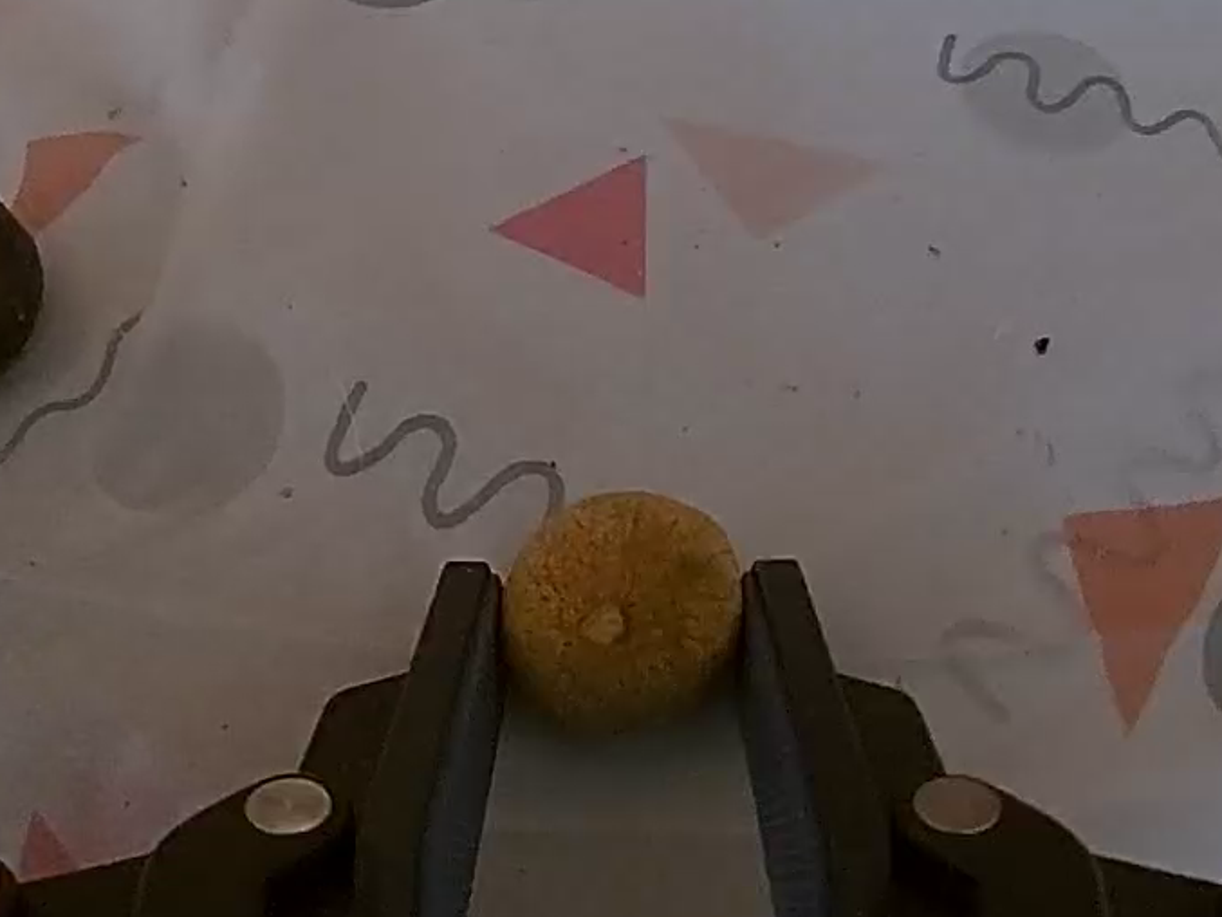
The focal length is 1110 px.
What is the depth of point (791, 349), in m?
0.150
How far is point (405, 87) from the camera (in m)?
0.192
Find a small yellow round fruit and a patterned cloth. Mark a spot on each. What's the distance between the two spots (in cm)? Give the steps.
Small yellow round fruit: at (621, 634), depth ≈ 10.6 cm
Patterned cloth: at (822, 47), depth ≈ 18.8 cm
Gap across the image ≈ 8.4 cm
Depth gap = 18.8 - 10.6 = 8.2 cm
Straight-line distance = sqrt(gap across the image^2 + depth gap^2) = sqrt(8.4^2 + 8.2^2) = 11.7 cm
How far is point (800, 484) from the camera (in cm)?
13.6
